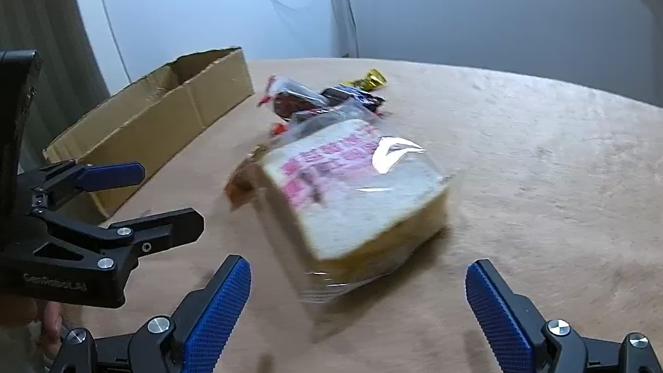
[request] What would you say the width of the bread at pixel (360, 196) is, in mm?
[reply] 81 millimeters.
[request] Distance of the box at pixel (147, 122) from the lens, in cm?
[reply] 24.8 centimeters.
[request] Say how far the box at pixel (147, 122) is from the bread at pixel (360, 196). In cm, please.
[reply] 22.6 centimeters.
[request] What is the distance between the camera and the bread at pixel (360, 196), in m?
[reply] 0.157 meters.
